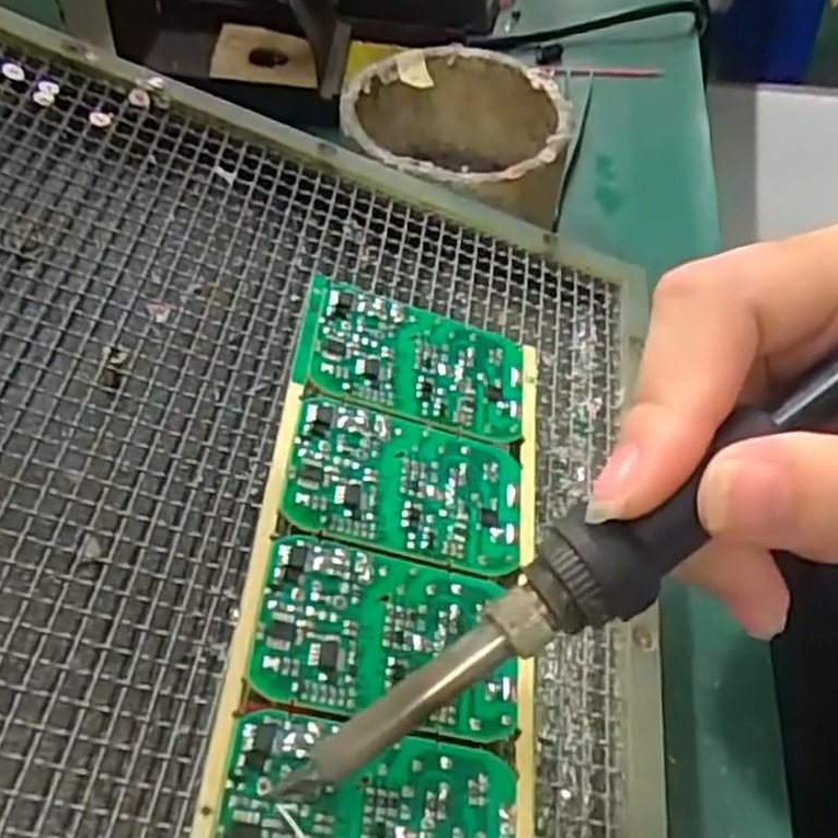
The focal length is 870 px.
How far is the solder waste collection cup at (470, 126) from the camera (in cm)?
35.0
